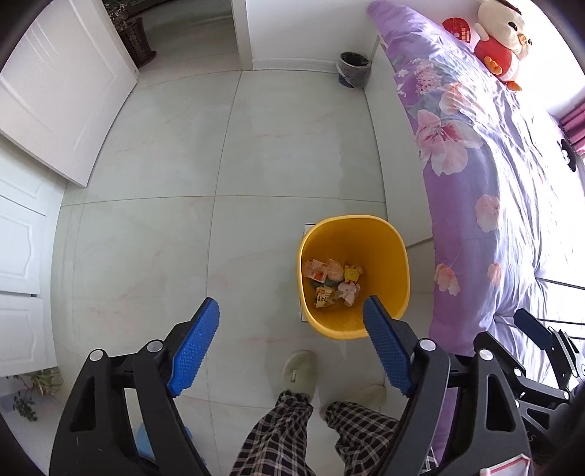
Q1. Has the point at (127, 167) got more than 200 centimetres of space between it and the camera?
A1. nope

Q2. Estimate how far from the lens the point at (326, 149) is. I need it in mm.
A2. approx. 857 millimetres

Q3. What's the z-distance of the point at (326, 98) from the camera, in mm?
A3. approx. 921 millimetres

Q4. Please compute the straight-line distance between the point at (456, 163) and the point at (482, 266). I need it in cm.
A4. approx. 22.1 centimetres

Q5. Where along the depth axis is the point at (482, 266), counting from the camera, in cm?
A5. approx. 30.2 centimetres

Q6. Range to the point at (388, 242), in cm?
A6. approx. 43.1 centimetres

